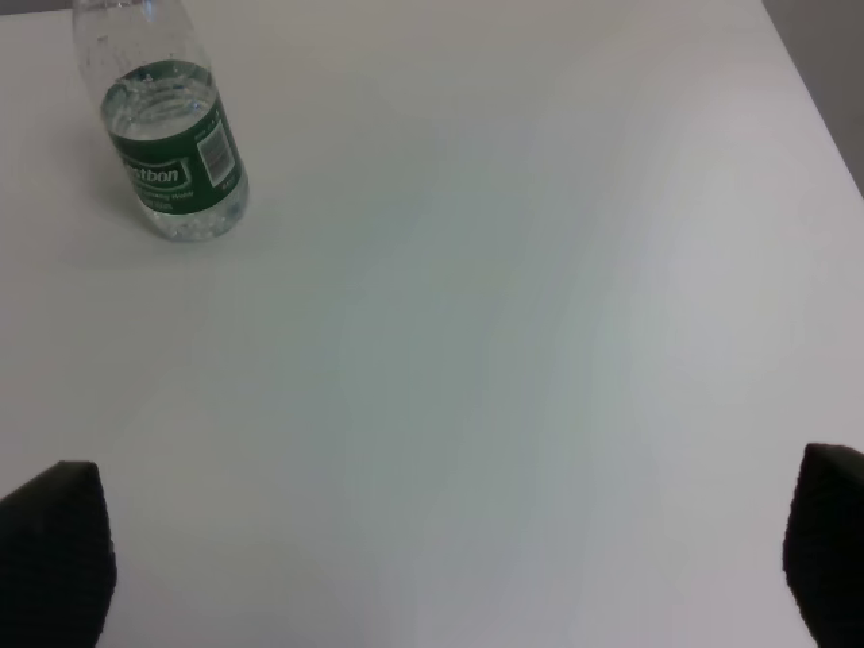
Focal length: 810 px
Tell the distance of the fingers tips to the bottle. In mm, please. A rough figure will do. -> 334 millimeters
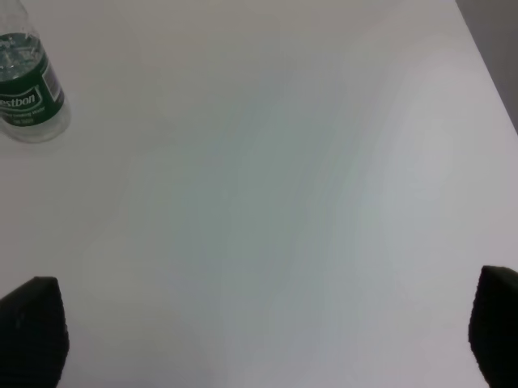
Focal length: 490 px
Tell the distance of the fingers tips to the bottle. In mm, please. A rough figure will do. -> 308 millimeters
